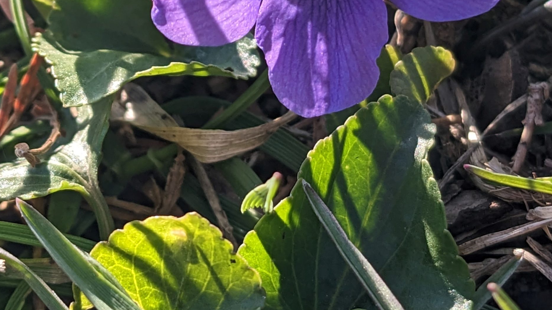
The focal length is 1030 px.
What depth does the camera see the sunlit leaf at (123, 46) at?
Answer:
0.079 metres
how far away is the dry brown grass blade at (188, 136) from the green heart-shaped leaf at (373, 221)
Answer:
0.017 metres
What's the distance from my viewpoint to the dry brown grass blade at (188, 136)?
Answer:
0.075 metres
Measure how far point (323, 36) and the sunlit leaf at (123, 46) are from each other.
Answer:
0.018 metres
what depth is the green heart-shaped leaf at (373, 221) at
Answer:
0.066 metres
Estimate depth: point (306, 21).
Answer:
0.071 metres
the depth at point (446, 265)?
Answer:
0.065 metres
